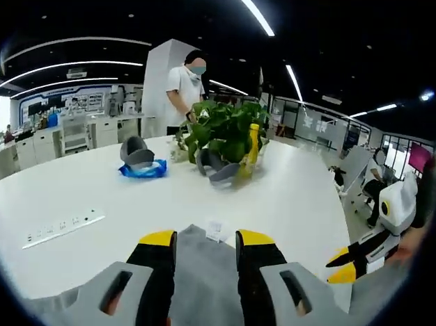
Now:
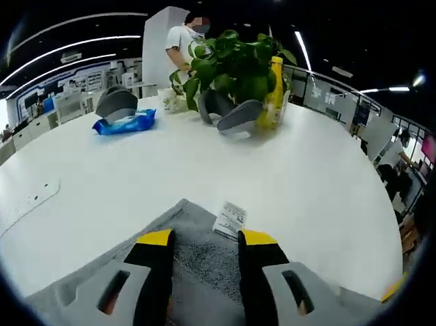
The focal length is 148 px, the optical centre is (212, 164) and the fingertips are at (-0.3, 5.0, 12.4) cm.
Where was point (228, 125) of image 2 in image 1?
[217, 179]
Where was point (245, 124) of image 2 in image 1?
[228, 178]
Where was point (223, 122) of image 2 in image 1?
[213, 177]
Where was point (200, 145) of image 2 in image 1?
[198, 192]
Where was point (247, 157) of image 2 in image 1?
[231, 199]
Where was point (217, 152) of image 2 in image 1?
[209, 197]
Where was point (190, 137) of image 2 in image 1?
[192, 186]
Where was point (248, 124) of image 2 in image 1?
[230, 178]
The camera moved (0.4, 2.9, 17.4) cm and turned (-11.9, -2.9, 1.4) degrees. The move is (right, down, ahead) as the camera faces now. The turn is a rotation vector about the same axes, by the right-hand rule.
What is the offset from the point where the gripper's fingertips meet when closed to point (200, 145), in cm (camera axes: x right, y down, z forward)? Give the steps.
Match in image 1: (198, 192)
Lens distortion: too large to triangulate
Depth ≈ 27.2 cm
Right of the camera = (x - centre x) × depth / focal length = (200 - 212) × 27.2 / 148 = -2.2 cm
Down from the camera = (y - centre y) × depth / focal length = (145 - 164) × 27.2 / 148 = -3.5 cm
From the fingertips = (right, down, depth) - fingertips = (-2.2, -3.5, 27.2) - (-0.3, 5.0, 12.4) = (-1.9, -8.5, 14.8) cm
Between the fingers? no
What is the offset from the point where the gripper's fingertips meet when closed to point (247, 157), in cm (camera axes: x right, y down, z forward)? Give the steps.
Match in image 1: (231, 199)
Lens distortion: too large to triangulate
Depth ≈ 25.0 cm
Right of the camera ≈ 6.1 cm
Down from the camera ≈ -1.2 cm
From the fingertips = (right, down, depth) - fingertips = (6.1, -1.2, 25.0) - (-0.3, 5.0, 12.4) = (6.4, -6.2, 12.6) cm
Between the fingers? no
